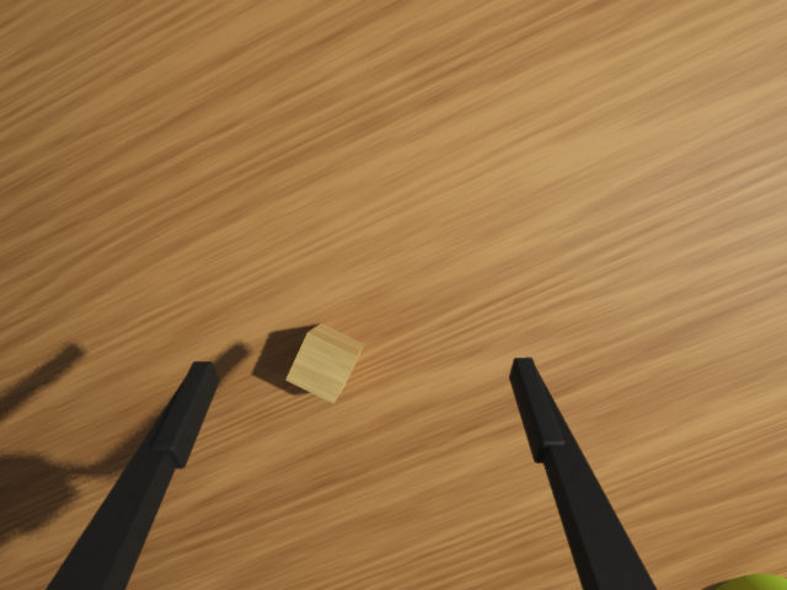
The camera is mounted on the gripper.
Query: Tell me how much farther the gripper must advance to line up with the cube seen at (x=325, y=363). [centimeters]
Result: 9.0
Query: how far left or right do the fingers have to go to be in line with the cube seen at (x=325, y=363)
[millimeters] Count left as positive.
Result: 34
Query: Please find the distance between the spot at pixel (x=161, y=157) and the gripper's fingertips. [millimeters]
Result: 260
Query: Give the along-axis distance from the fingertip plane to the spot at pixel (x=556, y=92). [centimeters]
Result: 20.4
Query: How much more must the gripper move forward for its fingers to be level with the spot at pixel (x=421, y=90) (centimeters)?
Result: 21.4
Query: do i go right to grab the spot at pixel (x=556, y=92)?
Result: yes
